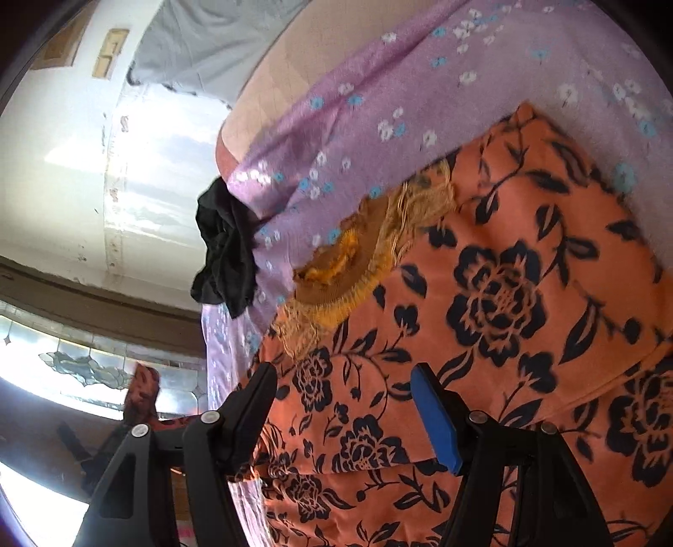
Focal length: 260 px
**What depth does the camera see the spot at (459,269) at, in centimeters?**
15.9 cm

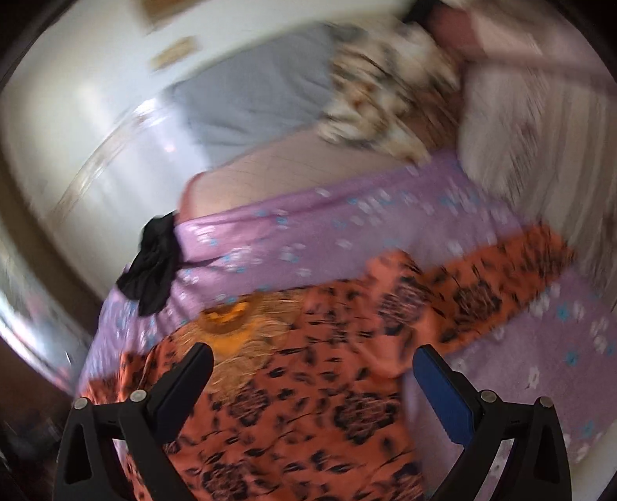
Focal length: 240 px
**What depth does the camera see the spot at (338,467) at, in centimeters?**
16.8 cm

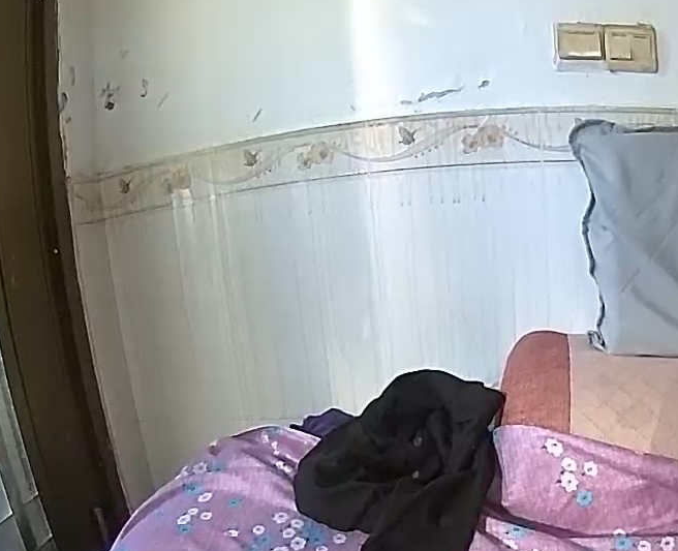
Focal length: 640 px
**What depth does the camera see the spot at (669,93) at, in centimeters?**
93.9 cm

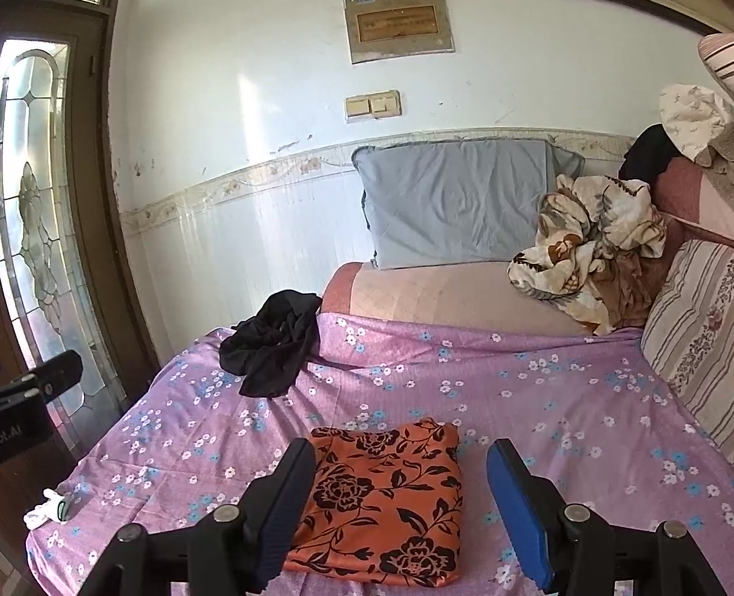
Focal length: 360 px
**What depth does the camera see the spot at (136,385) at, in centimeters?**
116.5 cm

